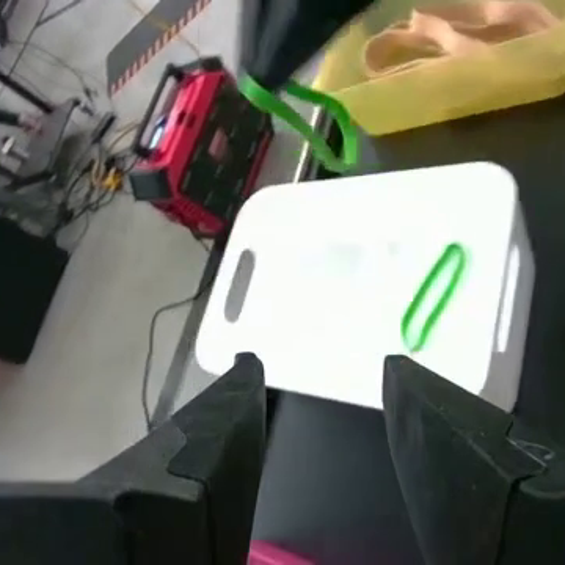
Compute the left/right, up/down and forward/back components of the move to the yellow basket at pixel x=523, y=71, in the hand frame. To bring the fingertips to the yellow basket, the gripper must move 0.151 meters to the right, 0.076 meters up and 0.268 meters forward.
